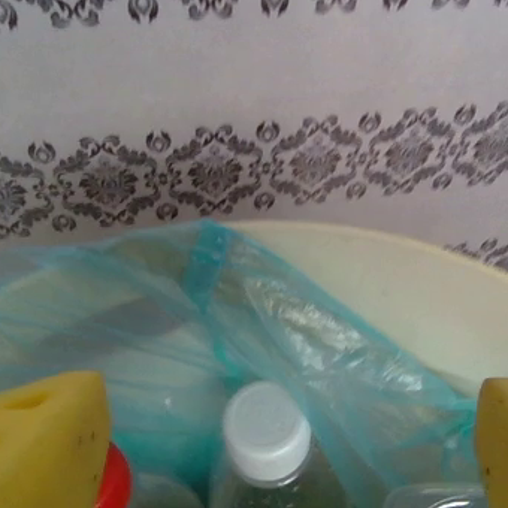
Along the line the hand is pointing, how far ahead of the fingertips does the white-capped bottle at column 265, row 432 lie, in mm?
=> 80 millimeters.
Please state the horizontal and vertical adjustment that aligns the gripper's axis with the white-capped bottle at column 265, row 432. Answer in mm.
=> Left by 9 millimeters and down by 97 millimeters.
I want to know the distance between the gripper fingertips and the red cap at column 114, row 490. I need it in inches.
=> 4.7 inches.
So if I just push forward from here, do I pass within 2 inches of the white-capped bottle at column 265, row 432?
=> No.
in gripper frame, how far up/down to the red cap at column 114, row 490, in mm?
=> Down by 92 millimeters.
